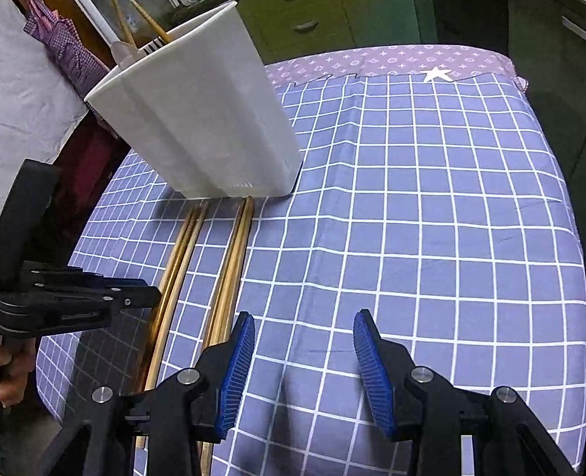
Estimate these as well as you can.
true distance the spot at (131,54) to the spot at (241,143) ... 11 centimetres
the spot at (160,225) or the spot at (351,266) farther away ... the spot at (160,225)
camera-to-spot at (131,54) distance ... 16 centimetres
depth at the spot at (241,143) ... 20 centimetres
the spot at (482,73) depth (from camera) ... 25 centimetres
the spot at (311,57) camera range ... 39 centimetres
the spot at (347,69) observed depth ... 34 centimetres
